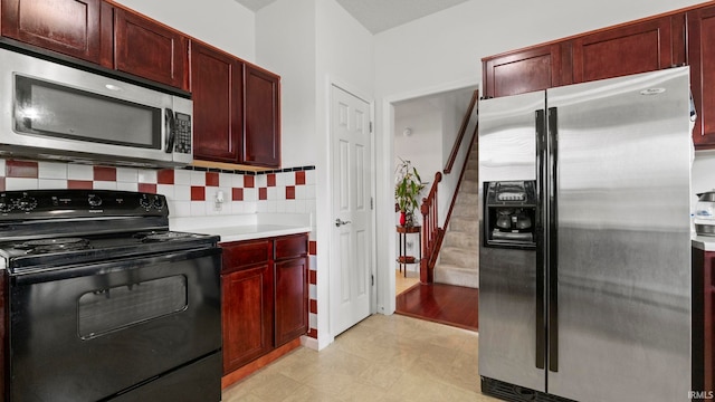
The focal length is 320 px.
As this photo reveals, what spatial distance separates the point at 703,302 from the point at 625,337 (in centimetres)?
37

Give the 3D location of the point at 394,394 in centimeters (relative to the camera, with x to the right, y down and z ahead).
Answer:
(22, 112, 183)

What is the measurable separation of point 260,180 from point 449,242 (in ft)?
9.48

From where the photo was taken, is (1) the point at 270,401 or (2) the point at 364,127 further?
(2) the point at 364,127

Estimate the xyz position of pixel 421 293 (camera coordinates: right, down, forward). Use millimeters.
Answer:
(744, 1068, 3674)

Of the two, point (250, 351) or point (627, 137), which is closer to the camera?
point (627, 137)

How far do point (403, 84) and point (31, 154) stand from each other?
8.61 feet

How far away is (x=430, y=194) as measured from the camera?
181 inches

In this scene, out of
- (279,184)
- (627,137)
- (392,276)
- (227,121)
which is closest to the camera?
(627,137)

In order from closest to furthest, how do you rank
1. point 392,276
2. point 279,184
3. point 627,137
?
point 627,137 → point 279,184 → point 392,276

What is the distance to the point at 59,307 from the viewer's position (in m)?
1.16

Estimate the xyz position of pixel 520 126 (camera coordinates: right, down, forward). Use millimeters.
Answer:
(874, -400, 1705)

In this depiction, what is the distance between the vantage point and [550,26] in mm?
2330

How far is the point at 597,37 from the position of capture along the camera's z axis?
1.84m

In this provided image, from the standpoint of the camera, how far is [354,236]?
2.82m

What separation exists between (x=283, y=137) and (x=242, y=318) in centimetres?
140

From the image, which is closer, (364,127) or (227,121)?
(227,121)

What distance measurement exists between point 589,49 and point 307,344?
2695 mm

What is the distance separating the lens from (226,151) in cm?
219

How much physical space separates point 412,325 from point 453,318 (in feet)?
1.28

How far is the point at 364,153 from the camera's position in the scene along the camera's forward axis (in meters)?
2.97

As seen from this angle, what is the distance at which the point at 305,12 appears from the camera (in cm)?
246

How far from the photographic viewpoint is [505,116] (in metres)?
1.75
